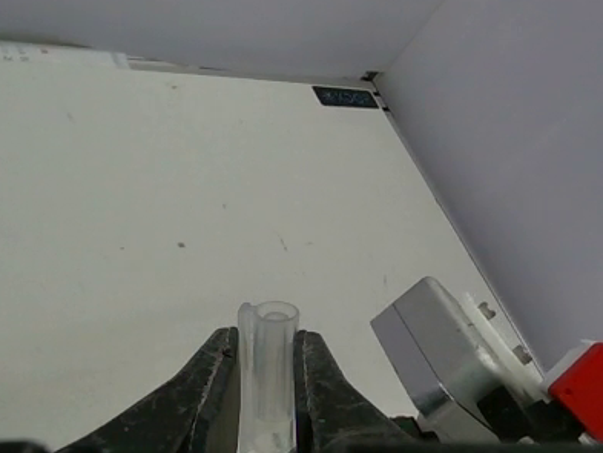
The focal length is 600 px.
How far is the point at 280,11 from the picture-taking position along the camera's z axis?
2.397ft

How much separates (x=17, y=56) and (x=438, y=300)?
0.551 m

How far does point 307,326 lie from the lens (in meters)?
0.567

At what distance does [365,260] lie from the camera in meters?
0.664

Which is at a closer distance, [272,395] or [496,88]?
[272,395]

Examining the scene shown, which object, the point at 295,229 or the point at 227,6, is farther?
the point at 227,6

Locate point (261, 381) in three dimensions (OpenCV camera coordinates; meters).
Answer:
(-0.009, 0.037, 0.140)

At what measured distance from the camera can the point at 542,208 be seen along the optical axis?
756mm

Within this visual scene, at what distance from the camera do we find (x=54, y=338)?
43.6cm

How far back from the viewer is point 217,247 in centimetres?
56.5

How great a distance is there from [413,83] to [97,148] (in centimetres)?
50.2

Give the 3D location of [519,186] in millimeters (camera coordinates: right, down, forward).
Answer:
(278, -50, 778)

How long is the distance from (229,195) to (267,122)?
0.139m

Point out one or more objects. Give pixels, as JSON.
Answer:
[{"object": "clear cap", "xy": [269, 372]}]

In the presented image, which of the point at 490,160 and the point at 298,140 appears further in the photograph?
the point at 490,160

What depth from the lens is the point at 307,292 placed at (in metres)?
0.592

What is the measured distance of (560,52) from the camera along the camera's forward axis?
28.68 inches

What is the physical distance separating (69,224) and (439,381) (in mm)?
416
